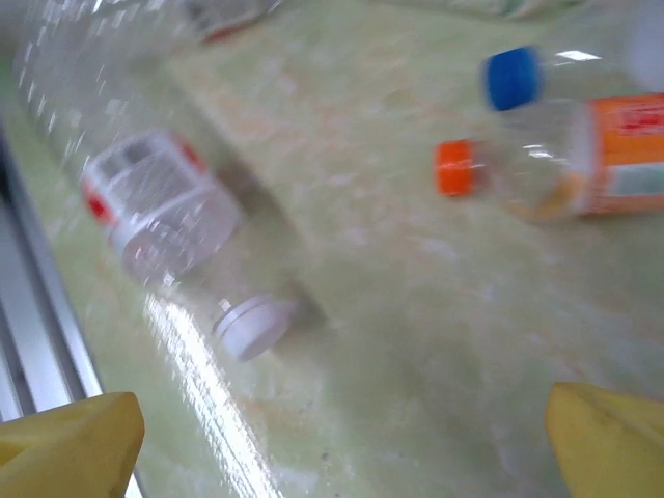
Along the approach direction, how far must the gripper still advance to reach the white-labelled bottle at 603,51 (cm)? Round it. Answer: 21
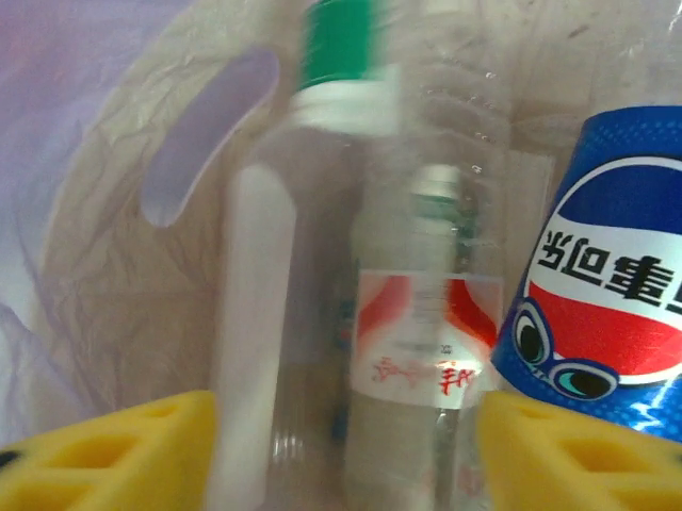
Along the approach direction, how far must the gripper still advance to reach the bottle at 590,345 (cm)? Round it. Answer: 1
